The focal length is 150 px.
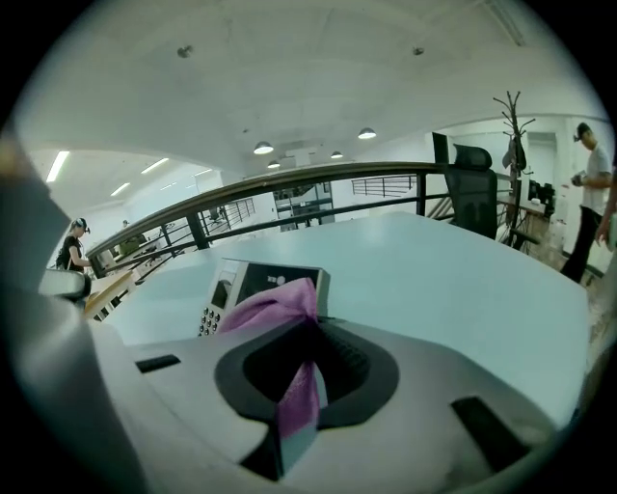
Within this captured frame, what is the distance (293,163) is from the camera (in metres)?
6.125

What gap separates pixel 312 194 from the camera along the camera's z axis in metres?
7.664

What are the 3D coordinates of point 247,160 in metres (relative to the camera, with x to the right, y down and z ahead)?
(-2.502, -3.351, 5.111)

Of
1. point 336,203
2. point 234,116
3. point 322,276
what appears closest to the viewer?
point 322,276

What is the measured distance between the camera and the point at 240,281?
157mm

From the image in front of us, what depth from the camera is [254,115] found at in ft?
9.620

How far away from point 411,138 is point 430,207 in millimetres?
2612

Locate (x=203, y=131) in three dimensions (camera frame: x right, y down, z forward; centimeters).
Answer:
(-250.9, -266.9, 247.3)

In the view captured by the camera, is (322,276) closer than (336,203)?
Yes

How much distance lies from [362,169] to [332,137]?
5.780 m

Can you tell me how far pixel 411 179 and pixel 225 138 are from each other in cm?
584.8

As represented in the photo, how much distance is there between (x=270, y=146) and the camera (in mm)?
3314

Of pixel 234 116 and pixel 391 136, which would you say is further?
pixel 391 136

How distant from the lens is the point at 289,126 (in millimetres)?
3867

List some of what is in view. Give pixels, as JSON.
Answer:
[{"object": "purple cloth", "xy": [271, 304]}]

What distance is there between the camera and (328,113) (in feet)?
11.458

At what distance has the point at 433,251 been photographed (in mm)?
298

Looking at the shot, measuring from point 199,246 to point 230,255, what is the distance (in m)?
0.401
